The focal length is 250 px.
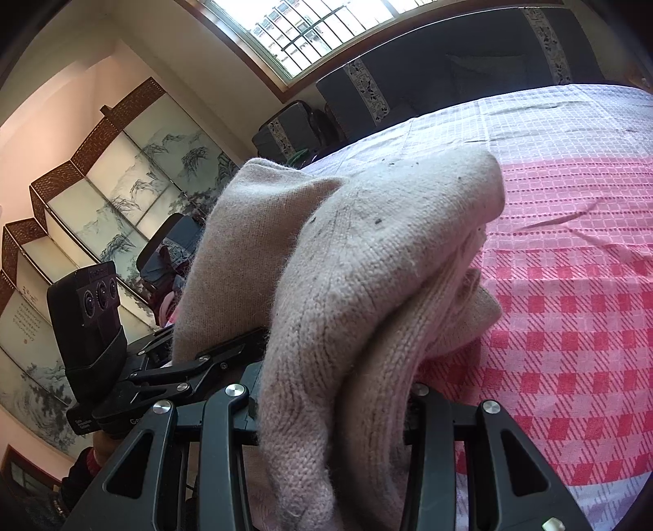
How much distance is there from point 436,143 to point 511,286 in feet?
0.879

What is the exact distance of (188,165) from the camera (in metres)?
1.679

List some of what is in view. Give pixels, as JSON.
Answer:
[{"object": "table", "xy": [571, 286]}, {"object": "painted folding screen", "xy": [93, 212]}]

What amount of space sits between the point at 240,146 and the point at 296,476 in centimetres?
231.2

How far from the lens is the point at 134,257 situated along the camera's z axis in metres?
1.493

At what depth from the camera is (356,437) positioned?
6.1 centimetres

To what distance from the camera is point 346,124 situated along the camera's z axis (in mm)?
1218

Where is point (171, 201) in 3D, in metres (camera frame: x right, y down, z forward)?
(-1.227, -0.612, 1.682)

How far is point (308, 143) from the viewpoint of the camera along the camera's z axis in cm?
141.7

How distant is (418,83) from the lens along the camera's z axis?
0.834 m

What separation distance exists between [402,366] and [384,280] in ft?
0.079

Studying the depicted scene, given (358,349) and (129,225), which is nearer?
(358,349)

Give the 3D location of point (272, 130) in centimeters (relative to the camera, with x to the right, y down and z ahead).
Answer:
(-36.1, -101.9, 149.7)

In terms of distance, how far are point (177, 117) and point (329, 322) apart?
7.548 feet

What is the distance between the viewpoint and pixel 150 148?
1.449 metres

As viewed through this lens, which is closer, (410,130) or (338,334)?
(338,334)

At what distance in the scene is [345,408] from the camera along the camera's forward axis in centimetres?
6.5

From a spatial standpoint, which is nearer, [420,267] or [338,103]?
[420,267]
